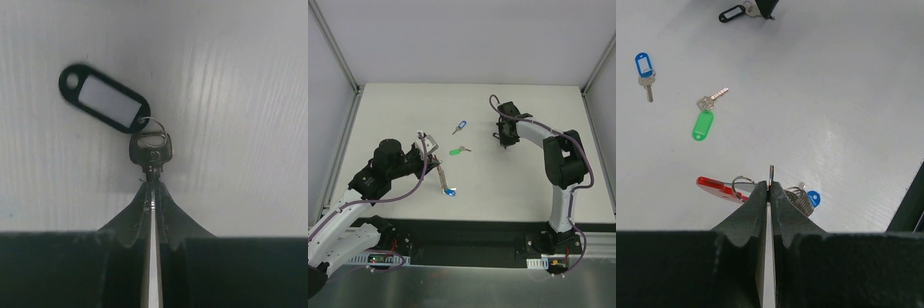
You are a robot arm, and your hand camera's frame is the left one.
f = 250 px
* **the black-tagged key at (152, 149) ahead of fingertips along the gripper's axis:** 0.009 meters
